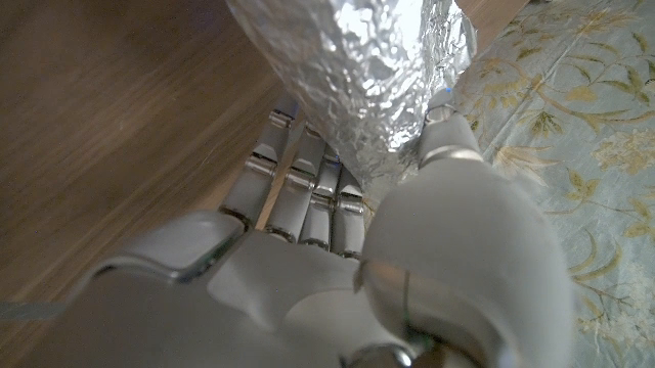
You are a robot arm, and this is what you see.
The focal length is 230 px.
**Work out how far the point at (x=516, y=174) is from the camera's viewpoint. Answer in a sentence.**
From the lens, the point at (x=516, y=174) is about 431 millimeters away.

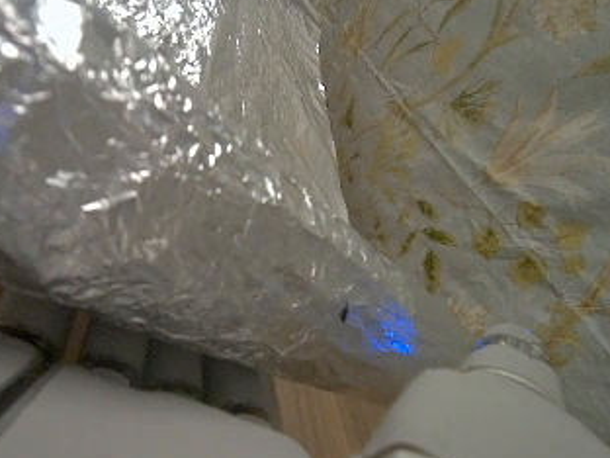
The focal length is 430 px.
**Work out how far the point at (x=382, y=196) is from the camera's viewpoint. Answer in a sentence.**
From the lens, the point at (x=382, y=196) is about 631 millimeters away.

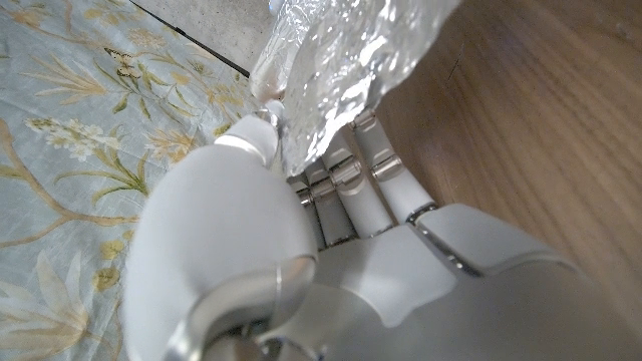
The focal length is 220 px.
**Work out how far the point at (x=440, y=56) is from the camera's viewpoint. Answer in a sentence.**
From the lens, the point at (x=440, y=56) is about 234 millimeters away.

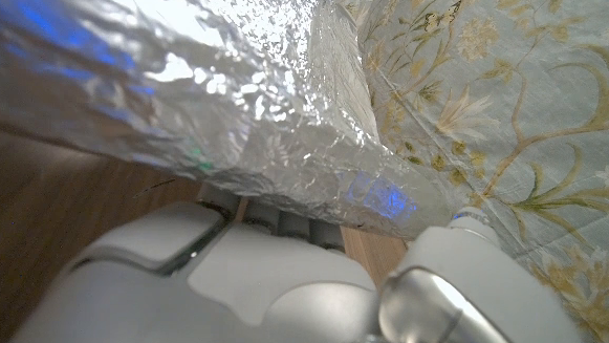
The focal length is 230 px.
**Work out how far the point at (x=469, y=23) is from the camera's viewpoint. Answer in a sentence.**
From the lens, the point at (x=469, y=23) is about 484 millimeters away.

